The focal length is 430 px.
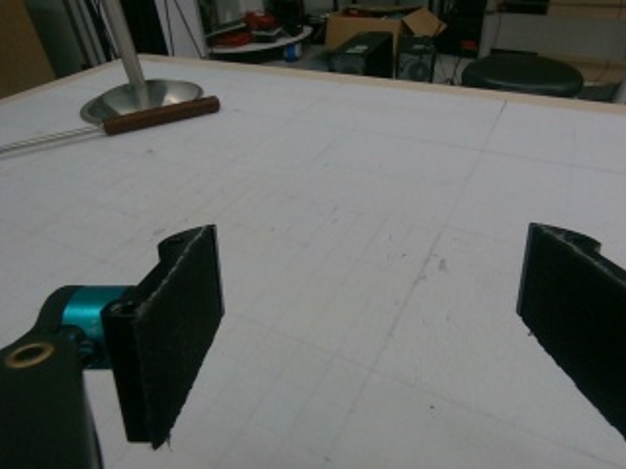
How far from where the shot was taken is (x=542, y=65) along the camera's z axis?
119.2 centimetres

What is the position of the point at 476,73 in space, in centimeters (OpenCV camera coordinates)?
(45.9, -45.4, 117.5)

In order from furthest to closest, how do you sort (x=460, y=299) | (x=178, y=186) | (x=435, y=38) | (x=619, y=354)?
1. (x=435, y=38)
2. (x=178, y=186)
3. (x=460, y=299)
4. (x=619, y=354)

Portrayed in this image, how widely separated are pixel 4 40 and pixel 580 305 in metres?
2.22

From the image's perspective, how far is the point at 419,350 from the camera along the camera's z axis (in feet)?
0.70

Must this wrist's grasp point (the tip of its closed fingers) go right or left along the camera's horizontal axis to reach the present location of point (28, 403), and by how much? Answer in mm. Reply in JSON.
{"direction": "left", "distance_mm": 47}

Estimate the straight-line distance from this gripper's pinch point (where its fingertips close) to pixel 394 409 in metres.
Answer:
0.11

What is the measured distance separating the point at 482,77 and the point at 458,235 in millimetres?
1033

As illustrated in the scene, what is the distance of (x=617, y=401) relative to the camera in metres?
0.07

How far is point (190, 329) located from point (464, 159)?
334 mm

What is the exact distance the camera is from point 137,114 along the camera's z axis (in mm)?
470

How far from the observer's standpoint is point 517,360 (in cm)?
20.6

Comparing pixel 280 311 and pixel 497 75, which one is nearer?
pixel 280 311

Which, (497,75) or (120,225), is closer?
(120,225)

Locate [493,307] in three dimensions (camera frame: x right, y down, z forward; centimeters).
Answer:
(10.1, 4.1, 23.3)

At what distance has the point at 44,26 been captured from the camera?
215.3 centimetres

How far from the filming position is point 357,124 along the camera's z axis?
0.44 m

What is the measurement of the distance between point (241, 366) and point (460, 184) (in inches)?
8.75

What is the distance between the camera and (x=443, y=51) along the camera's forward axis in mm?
2916

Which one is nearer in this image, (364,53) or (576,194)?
(576,194)

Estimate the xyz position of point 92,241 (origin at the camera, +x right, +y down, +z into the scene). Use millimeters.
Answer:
(-158, 5, 310)

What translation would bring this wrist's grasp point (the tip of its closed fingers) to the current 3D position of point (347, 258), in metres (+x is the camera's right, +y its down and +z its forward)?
(0.010, 0.009, 0.163)

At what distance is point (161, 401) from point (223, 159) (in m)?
0.35

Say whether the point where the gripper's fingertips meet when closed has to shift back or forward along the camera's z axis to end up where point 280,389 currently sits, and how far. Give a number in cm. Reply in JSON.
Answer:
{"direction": "forward", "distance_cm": 9.1}

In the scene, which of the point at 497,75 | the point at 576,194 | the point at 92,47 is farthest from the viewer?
the point at 92,47

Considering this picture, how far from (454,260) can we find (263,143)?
0.23 metres

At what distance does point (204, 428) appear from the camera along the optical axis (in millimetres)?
191
